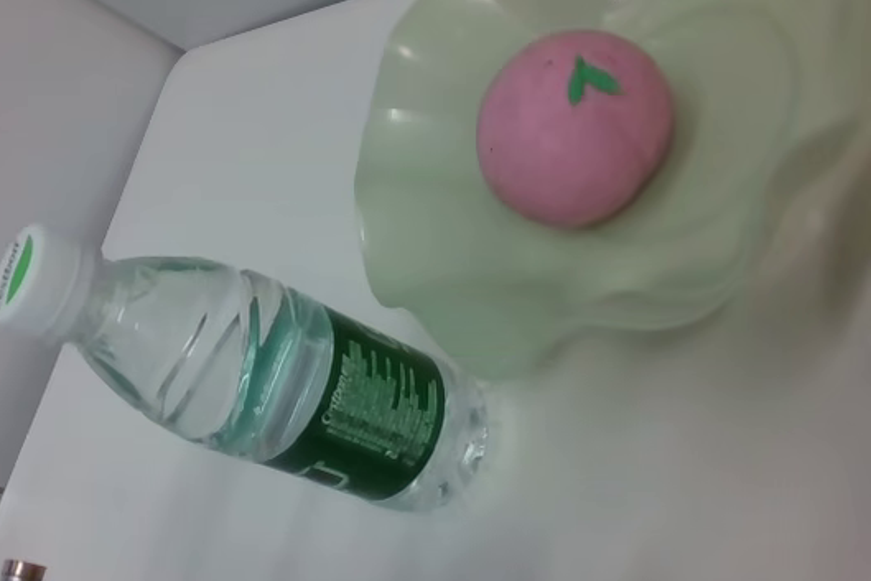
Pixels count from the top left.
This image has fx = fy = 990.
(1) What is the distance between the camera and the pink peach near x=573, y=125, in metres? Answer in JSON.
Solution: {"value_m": 0.323}
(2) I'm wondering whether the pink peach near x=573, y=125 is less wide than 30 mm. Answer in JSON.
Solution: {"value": false}
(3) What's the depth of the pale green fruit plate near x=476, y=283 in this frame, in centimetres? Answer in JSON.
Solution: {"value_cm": 35.8}
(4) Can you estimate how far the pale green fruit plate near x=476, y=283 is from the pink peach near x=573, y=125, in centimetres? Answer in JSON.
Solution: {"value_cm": 6.6}
